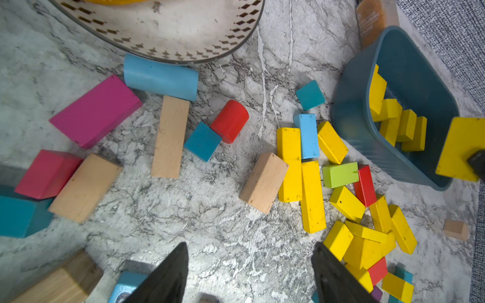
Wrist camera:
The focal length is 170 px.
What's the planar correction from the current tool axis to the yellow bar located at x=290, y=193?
The in-plane displacement from the gripper axis to the yellow bar located at x=290, y=193 amounts to 0.05 m to the right and 0.05 m down.
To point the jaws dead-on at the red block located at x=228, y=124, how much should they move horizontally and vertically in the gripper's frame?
To line the gripper up with the red block located at x=228, y=124 in its own frame, it should move 0.02 m to the left and 0.04 m up.
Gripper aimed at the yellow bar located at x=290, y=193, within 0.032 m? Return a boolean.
false
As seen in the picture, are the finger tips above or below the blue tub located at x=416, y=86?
In the picture, the finger tips are below the blue tub located at x=416, y=86.
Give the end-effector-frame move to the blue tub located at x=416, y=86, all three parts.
To land the fingertips on the blue tub, translate the gripper 0.30 m to the right, 0.05 m up and 0.26 m forward.
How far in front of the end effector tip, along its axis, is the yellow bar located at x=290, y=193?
The forward offset of the yellow bar located at x=290, y=193 from the gripper's fingertips along the gripper's pointing direction is 0.11 m.
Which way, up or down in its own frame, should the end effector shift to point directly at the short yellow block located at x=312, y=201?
In the gripper's frame, pointing straight at the short yellow block located at x=312, y=201 requires the gripper to move down.
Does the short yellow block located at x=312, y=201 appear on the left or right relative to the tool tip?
The short yellow block located at x=312, y=201 lies to the gripper's right.
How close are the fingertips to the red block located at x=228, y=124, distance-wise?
Distance from the fingertips to the red block located at x=228, y=124: 0.11 m.
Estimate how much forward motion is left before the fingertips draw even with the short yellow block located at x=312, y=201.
In the gripper's forward direction, the gap from the tips to the short yellow block located at x=312, y=201 measures 0.11 m.
